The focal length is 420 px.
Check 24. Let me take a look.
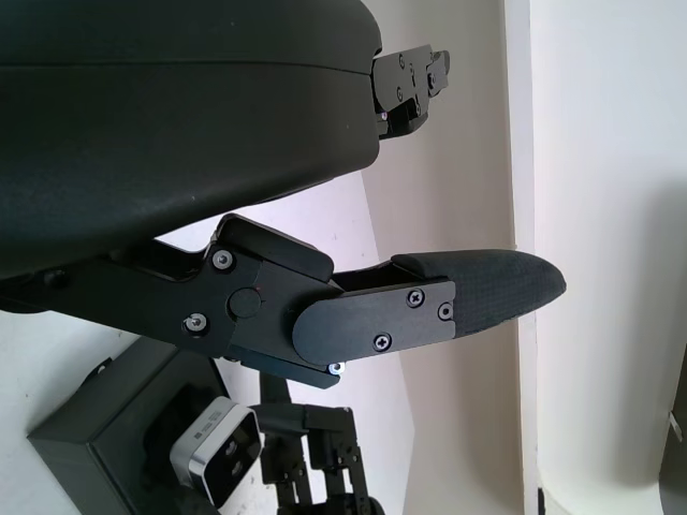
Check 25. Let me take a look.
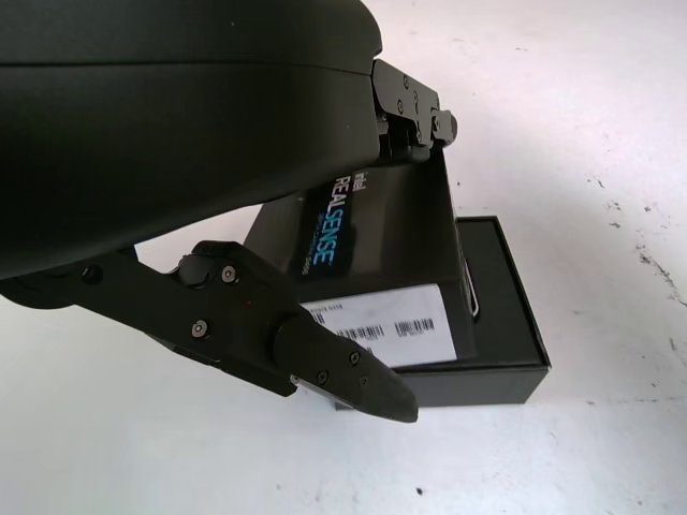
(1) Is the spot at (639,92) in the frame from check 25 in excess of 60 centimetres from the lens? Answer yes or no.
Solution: No
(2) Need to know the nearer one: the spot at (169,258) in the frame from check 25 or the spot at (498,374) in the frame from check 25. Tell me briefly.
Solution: The nearer one is the spot at (498,374) in the frame from check 25.
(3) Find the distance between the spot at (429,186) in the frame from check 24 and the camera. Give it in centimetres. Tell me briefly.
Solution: I'd say 66.9 centimetres.
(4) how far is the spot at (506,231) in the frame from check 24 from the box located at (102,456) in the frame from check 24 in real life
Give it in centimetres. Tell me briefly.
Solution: ~62.1 centimetres
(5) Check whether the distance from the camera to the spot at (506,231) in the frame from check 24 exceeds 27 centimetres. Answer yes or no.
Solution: Yes
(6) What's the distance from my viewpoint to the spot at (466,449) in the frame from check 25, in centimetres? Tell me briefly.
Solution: 18.4 centimetres from the camera.
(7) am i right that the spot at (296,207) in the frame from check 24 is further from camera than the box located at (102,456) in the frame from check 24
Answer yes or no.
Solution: Yes
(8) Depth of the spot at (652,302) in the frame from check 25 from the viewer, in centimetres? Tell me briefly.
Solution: Approximately 22.5 centimetres.
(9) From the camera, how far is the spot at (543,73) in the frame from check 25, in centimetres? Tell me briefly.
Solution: The spot at (543,73) in the frame from check 25 sits about 36.6 centimetres away.
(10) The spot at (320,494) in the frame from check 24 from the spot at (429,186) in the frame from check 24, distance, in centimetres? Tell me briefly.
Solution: Roughly 45.6 centimetres.
